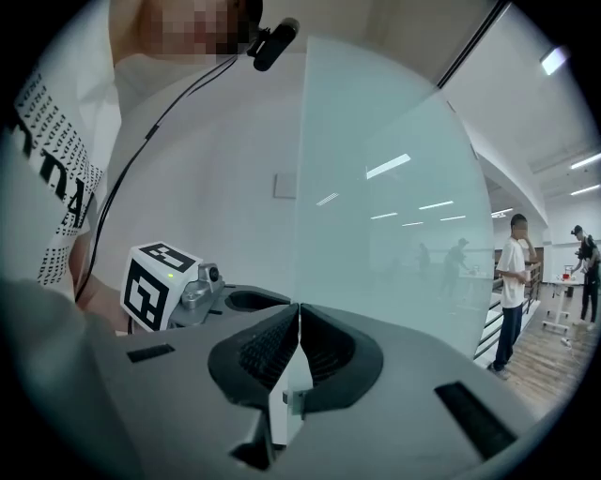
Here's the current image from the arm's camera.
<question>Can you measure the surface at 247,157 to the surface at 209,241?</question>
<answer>33.5 centimeters</answer>
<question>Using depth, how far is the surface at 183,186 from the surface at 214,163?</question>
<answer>16.2 centimeters</answer>
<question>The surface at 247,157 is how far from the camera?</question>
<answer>46.5 centimeters</answer>
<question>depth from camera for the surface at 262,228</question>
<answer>44.5 centimeters</answer>
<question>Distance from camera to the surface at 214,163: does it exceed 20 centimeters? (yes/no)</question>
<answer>yes</answer>
